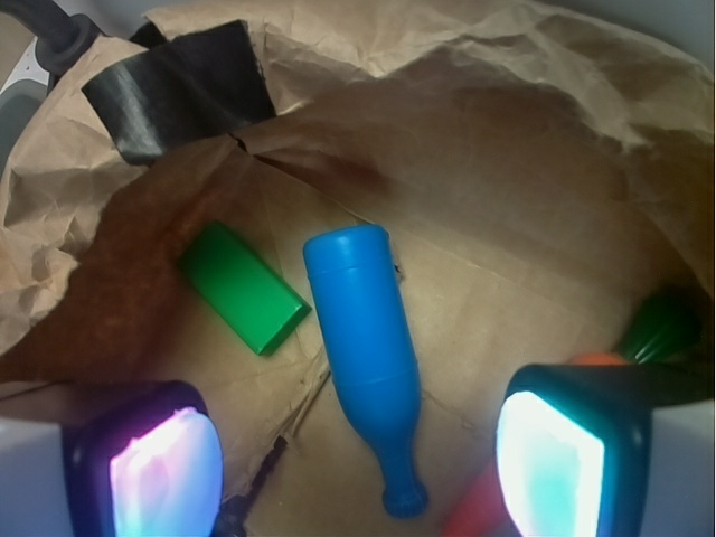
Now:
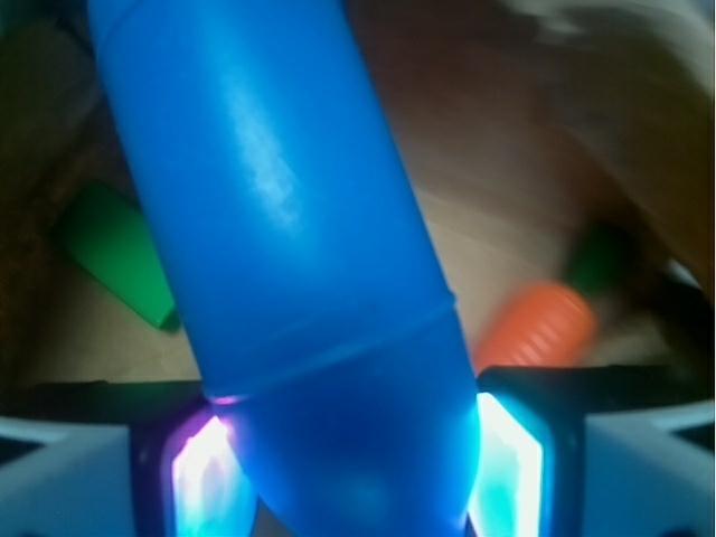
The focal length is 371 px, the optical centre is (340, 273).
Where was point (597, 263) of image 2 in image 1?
[667, 335]
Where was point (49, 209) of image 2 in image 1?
[176, 242]
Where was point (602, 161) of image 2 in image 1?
[676, 244]
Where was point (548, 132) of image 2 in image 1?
[626, 210]
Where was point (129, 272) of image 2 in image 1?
[238, 303]
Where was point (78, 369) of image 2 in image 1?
[189, 376]
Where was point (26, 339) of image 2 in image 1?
[148, 346]
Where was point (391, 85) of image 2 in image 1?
[476, 157]
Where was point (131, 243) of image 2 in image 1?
[242, 279]
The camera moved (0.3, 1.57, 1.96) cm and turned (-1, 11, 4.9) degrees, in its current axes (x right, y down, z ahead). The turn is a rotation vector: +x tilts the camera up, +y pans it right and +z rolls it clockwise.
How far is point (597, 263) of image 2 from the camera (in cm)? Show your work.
Match in image 1: (667, 335)
Lens distortion: too large to triangulate
Depth by eye ≈ 13.6 cm
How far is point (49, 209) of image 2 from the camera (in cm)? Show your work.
Match in image 1: (176, 242)
Lens distortion: too large to triangulate
Depth by eye ≈ 14.0 cm
